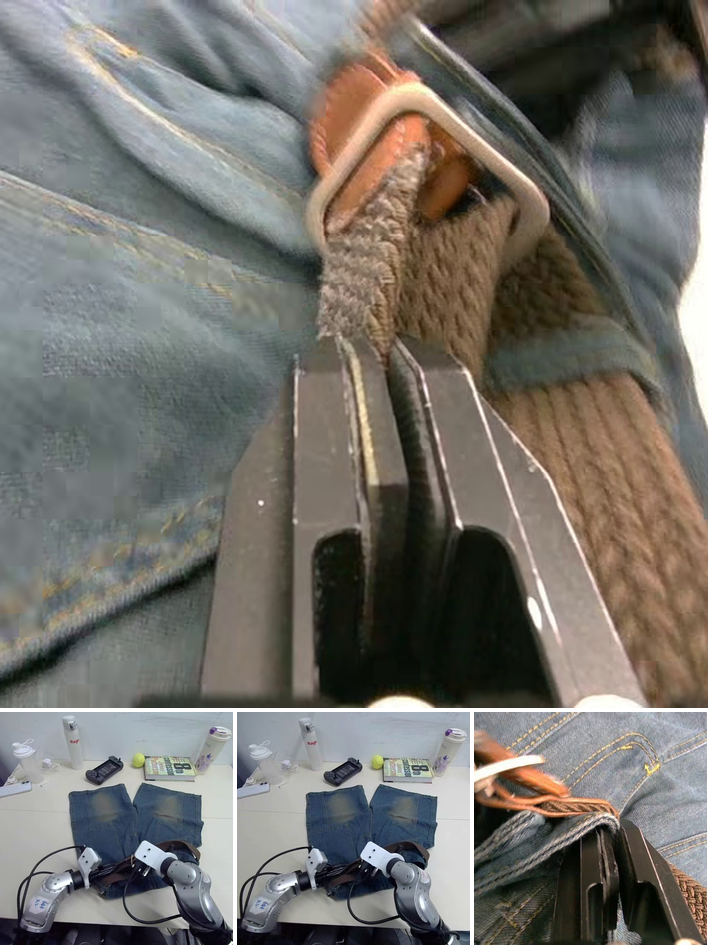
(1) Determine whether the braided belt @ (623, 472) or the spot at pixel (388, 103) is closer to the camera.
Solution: That's the braided belt @ (623, 472).
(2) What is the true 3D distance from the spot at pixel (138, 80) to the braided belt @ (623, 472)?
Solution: Looks like 0.160 meters.
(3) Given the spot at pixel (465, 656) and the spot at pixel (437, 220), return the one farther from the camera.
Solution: I think the spot at pixel (437, 220).
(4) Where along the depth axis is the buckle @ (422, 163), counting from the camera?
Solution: It's roughly 0.107 meters from the lens.
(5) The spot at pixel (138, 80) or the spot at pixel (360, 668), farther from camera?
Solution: The spot at pixel (138, 80), I'd say.
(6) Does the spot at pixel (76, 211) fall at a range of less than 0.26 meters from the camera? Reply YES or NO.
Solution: YES
